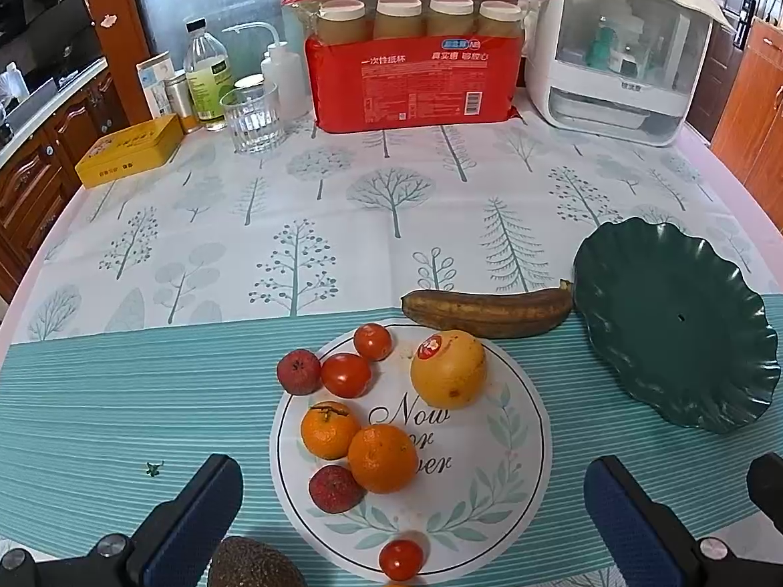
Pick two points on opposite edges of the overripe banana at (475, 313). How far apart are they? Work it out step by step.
Physical size ≈ 13.4 cm
Opposite edges: (409, 318), (571, 307)
Size in the image = √((571 − 409)² + (318 − 307)²) = 162 px
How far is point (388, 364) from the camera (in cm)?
32.0
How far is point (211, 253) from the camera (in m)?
0.394
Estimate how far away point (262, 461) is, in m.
0.277
